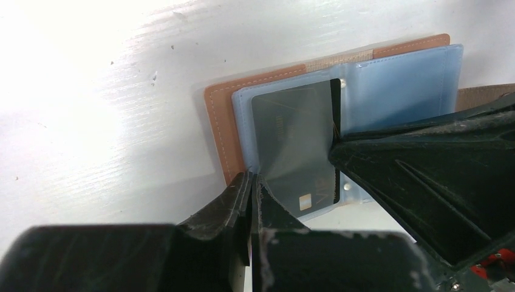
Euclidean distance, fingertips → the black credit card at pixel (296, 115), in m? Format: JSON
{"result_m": 0.043}
